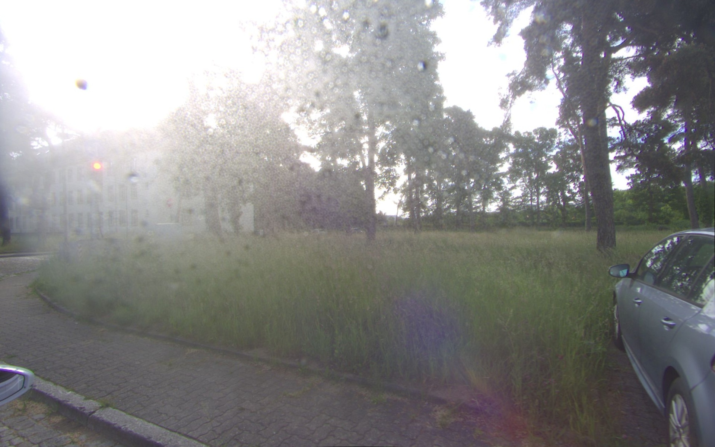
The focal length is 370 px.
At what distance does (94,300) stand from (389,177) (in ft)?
55.8

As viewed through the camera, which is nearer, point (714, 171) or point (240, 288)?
point (240, 288)

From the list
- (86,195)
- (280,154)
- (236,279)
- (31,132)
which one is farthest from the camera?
(86,195)

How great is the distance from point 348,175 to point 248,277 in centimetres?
1508

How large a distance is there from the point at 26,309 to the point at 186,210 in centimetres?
5204

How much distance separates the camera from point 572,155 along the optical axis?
4763cm

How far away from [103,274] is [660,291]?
27.3 feet

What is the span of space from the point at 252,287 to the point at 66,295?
4369 mm

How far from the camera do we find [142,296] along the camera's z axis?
19.2ft

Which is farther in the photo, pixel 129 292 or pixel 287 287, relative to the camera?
pixel 129 292

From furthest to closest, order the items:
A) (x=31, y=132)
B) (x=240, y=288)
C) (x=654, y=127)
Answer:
(x=31, y=132) > (x=654, y=127) > (x=240, y=288)

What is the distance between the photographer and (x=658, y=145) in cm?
944

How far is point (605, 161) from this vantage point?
10.5 m

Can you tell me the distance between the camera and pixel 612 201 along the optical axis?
1053cm

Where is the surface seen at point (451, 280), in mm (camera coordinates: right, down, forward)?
(1027, 526, 4004)

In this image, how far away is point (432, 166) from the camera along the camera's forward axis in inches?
765

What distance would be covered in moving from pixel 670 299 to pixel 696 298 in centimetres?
31

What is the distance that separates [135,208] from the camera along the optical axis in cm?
5003

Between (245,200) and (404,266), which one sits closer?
(404,266)

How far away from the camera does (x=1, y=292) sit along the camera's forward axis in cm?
867

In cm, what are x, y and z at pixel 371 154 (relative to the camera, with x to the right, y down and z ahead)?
(73, -404, 2037)

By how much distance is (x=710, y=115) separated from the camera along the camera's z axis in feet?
20.0

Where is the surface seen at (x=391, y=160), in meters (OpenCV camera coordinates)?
(1.79, -3.62, 19.64)
